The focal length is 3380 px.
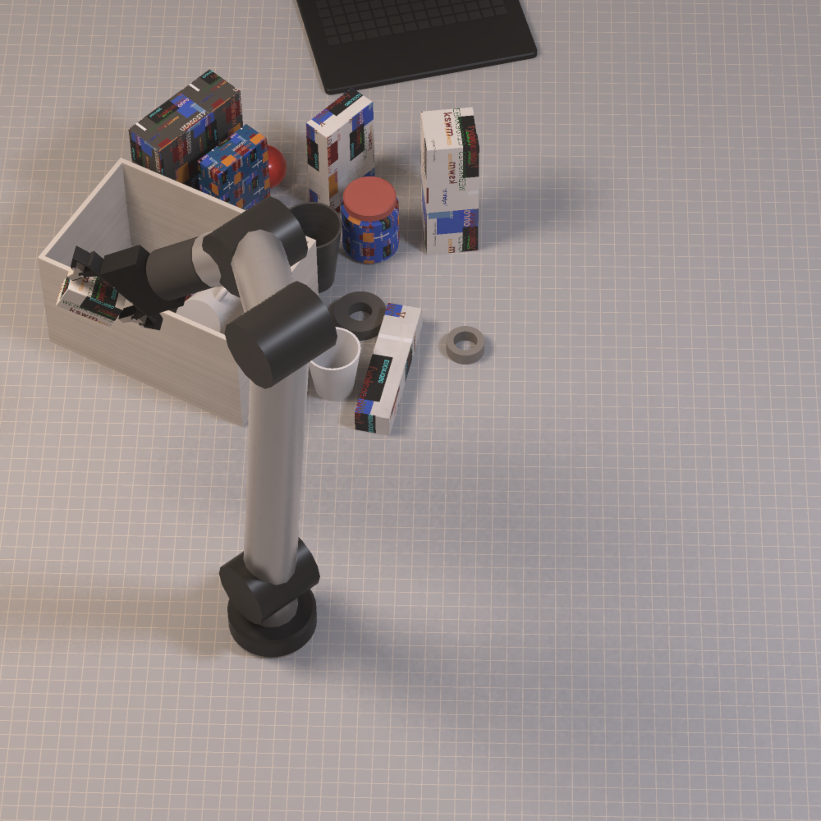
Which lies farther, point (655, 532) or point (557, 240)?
point (557, 240)

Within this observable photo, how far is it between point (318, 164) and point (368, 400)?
14.57 inches

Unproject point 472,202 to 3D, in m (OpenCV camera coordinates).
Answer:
(0.083, -0.278, 4.512)

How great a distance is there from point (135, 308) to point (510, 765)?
28.23 inches

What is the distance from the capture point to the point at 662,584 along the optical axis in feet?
13.929

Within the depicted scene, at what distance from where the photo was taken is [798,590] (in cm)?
423.8

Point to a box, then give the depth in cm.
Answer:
[91,299], 406.6 cm

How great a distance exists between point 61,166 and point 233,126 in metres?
0.301

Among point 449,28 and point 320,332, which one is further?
point 449,28

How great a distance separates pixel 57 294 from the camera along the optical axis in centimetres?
440.4

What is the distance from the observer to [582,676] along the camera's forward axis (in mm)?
4160

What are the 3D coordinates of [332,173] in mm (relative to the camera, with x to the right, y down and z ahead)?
(-105, -320, 4563)

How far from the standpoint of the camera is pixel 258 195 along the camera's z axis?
179.13 inches

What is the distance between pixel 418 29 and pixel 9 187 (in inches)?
25.02

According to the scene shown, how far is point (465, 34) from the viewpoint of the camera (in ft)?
15.844

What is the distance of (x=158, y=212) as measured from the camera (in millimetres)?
4507

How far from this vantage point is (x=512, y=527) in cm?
430.2

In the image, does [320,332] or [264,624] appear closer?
[320,332]

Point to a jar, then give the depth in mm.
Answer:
(370, 220), 4506 mm
